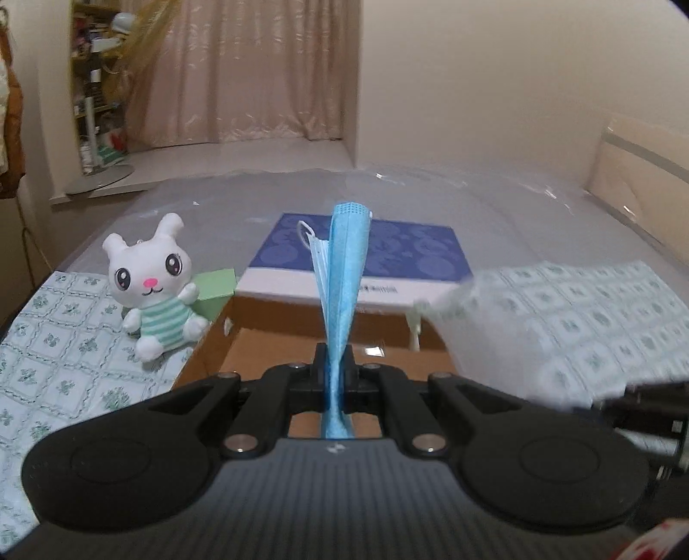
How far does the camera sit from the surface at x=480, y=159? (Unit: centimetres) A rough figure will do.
116 cm.
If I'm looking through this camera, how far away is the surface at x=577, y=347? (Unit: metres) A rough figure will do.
0.40 m.
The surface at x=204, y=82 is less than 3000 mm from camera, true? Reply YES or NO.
YES.
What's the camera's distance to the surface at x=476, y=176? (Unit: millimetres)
1129 mm.
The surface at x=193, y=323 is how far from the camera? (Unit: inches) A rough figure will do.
16 in.
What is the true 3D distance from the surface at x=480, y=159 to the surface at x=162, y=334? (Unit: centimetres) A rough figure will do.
125 cm.
